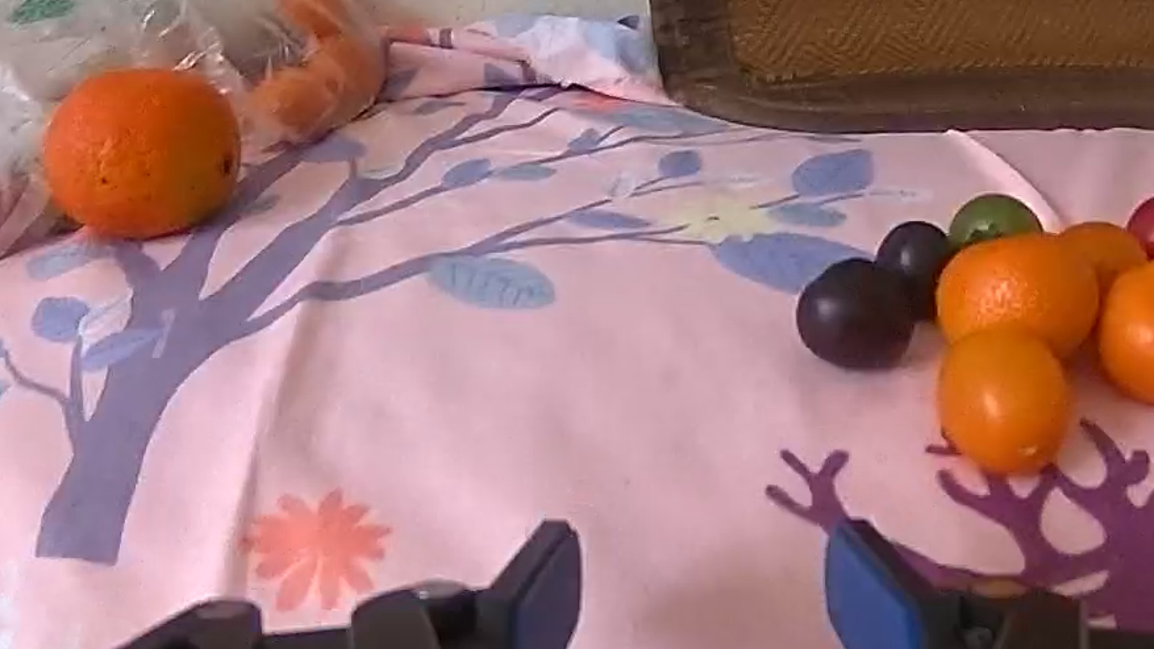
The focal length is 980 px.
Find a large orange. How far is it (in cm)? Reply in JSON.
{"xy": [1011, 281], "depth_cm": 22.3}
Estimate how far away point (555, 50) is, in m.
0.431
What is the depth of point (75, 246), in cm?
29.8
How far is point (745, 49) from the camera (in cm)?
45.3
